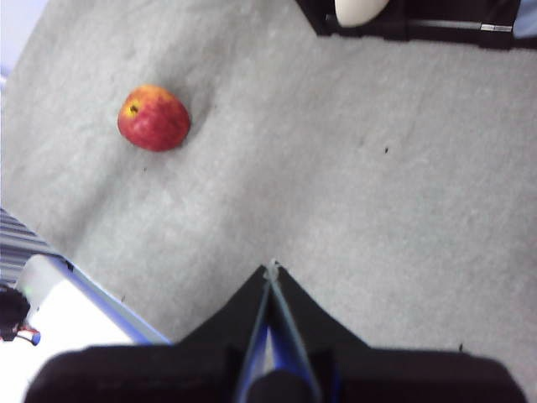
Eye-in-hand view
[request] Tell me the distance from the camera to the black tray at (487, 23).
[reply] Roughly 29.9 centimeters.
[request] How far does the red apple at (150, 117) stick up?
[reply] Roughly 6.6 centimeters.
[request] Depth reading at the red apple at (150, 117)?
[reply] Roughly 41.0 centimeters.
